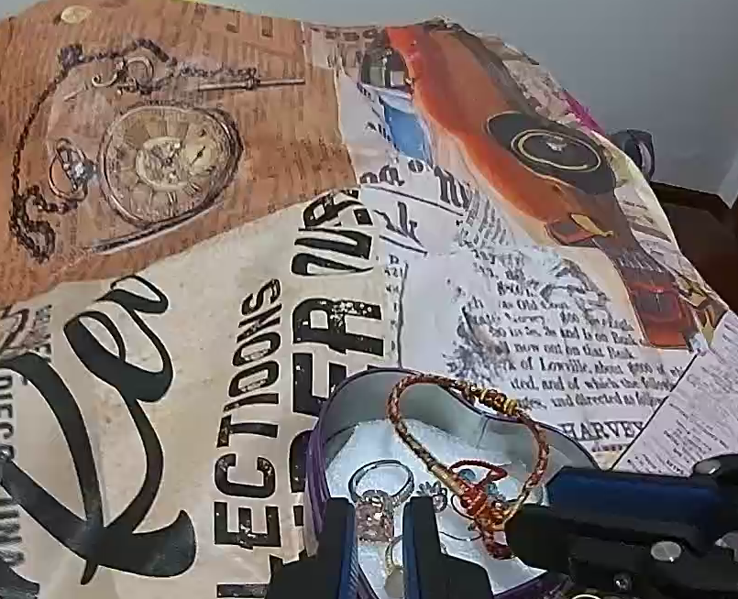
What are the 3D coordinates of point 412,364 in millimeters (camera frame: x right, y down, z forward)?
(19, 29, 248)

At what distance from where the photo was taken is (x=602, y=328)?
0.939ft

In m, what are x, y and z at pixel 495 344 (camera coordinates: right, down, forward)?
(0.060, 0.021, 0.264)

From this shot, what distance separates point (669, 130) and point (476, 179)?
5.179 feet

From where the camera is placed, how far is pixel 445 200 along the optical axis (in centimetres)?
39.9

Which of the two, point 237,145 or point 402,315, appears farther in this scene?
point 237,145

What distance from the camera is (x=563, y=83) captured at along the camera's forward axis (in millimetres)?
1531

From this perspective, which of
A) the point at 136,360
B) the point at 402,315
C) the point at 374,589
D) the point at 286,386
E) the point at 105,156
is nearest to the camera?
the point at 374,589

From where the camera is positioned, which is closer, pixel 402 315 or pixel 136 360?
pixel 136 360

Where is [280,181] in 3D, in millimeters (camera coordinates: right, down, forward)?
(-69, -94, 437)

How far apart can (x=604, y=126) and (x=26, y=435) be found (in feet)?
6.010

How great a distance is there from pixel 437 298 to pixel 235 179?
24.6 centimetres

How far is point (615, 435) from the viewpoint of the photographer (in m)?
0.230

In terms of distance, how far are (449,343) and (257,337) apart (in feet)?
0.292

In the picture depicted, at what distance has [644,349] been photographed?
28.5cm

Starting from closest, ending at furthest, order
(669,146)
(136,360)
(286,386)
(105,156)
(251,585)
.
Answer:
(251,585) → (286,386) → (136,360) → (105,156) → (669,146)

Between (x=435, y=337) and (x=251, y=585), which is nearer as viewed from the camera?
(x=251, y=585)

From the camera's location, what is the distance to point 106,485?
0.191 metres

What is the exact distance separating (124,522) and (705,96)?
207.6cm

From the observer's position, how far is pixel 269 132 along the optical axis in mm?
462

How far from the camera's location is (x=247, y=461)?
0.631 ft

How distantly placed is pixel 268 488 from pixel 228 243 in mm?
164

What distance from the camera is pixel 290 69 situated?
0.530 m
